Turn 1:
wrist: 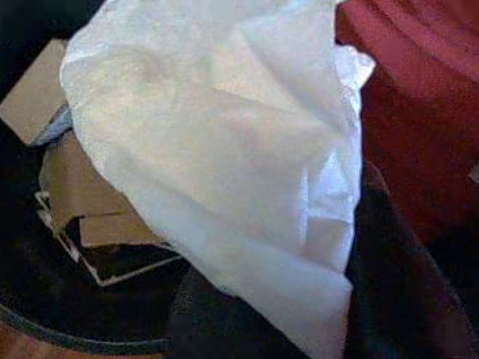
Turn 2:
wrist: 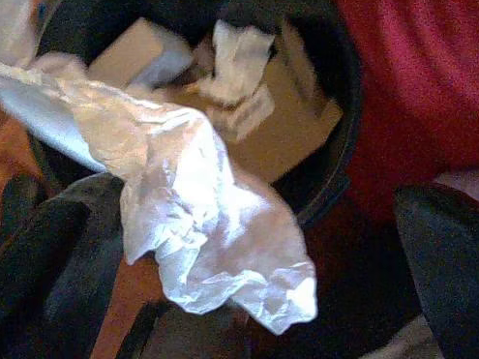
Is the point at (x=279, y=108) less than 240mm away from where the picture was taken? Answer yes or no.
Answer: no
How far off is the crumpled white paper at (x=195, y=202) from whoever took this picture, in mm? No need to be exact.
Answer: about 91mm
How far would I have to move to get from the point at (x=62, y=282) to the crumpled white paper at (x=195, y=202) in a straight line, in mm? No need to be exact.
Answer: about 35mm
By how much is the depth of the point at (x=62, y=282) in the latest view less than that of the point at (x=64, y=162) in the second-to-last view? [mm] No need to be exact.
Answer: 391mm
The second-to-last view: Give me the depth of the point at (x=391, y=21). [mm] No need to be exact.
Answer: about 263mm
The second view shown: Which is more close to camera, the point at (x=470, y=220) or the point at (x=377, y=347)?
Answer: the point at (x=470, y=220)
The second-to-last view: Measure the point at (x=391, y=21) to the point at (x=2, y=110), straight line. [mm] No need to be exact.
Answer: about 315mm
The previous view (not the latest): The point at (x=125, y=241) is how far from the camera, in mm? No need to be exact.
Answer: about 411mm
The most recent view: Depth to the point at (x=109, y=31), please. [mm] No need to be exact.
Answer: about 400mm
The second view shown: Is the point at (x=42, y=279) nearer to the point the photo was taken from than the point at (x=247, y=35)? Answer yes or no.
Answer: yes
